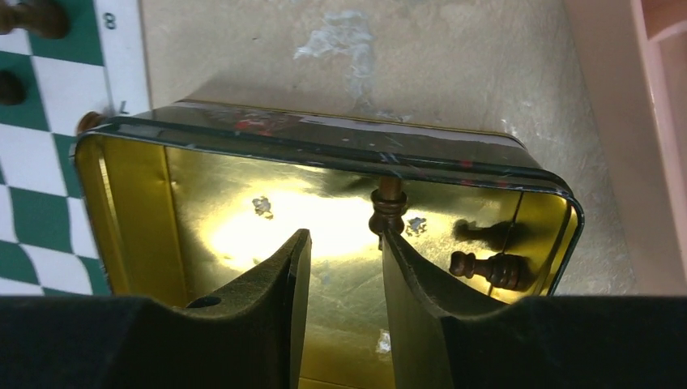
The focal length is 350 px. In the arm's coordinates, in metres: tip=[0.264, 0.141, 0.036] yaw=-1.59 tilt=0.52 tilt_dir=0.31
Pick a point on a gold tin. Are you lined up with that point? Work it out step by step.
Gold tin: pixel (208, 177)
Where the gripper would land: (355, 211)
Gap right in the image: about -0.073 m
Gap up in the image: about 0.014 m
Image right, in the arm's axes = (cos(yaw), sin(yaw)) = (cos(-1.59), sin(-1.59)) = (-0.019, -1.000)
Image up, in the arm's axes = (-sin(yaw), cos(yaw)) = (1.000, -0.019)
Move = gap right * image right + gap up * image up = -0.073 * (-0.019, -1.000) + 0.014 * (1.000, -0.019) = (0.015, 0.073) m
Goal = tip + move = (0.264, 0.141) + (0.015, 0.073) = (0.279, 0.214) m
Length of the move = sqrt(0.015^2 + 0.073^2) = 0.075 m
Lined up (within 0.02 m)? 0.075 >= 0.02, so no
